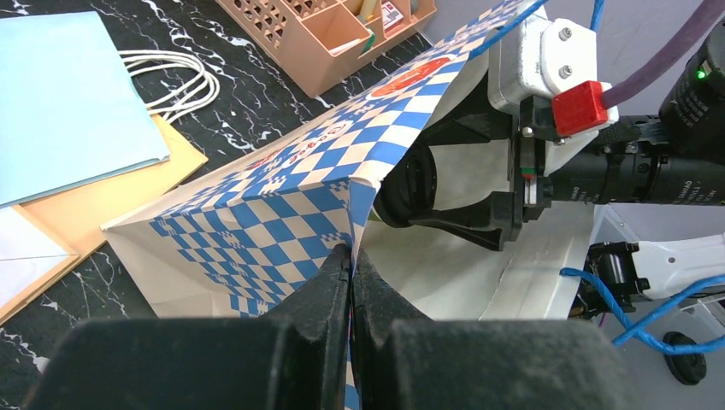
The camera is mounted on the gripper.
Depth comparison of the surface at 42,297 and the surface at 189,157: the farther is the surface at 189,157.
The direct distance between the surface at 189,157 and the surface at 42,297 works out to 0.19 m.
From where the picture was taken, the surface at 96,282 is about 0.35 m away.
